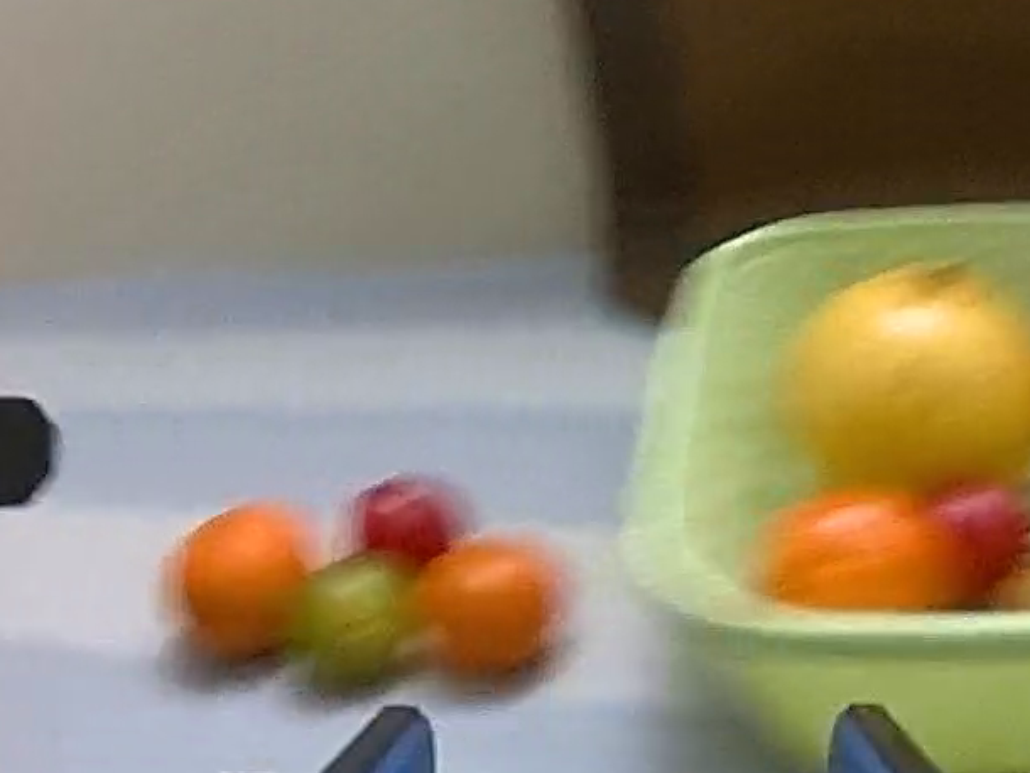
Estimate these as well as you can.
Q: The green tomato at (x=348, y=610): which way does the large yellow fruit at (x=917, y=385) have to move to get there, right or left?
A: Left
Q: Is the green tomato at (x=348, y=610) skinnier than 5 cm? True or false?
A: True
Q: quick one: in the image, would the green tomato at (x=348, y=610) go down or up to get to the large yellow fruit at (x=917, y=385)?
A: Up
